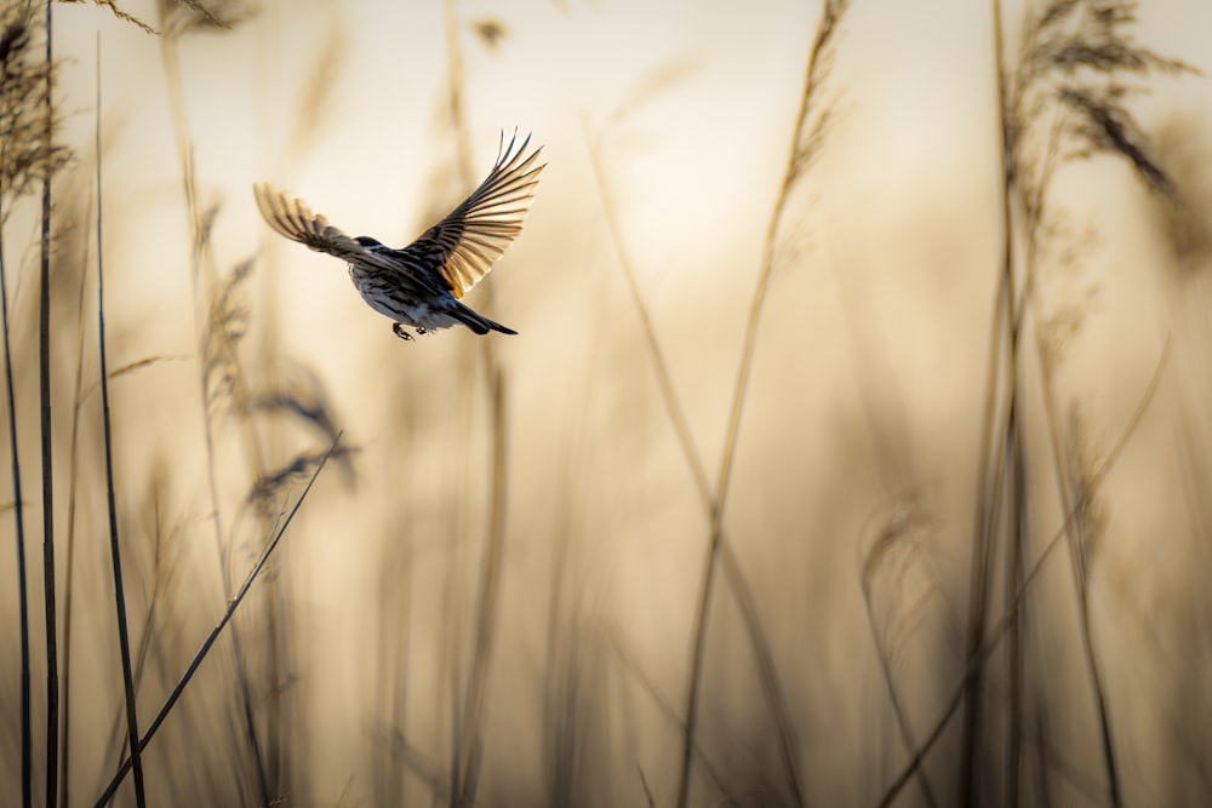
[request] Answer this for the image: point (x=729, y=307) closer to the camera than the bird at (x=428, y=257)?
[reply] no
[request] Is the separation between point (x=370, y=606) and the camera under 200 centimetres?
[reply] yes
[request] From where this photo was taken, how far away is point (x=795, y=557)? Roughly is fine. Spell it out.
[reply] one hundred one centimetres
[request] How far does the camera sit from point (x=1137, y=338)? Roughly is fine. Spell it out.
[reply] ninety-nine centimetres
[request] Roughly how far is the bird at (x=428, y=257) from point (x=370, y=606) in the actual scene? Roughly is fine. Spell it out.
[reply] twenty-nine centimetres
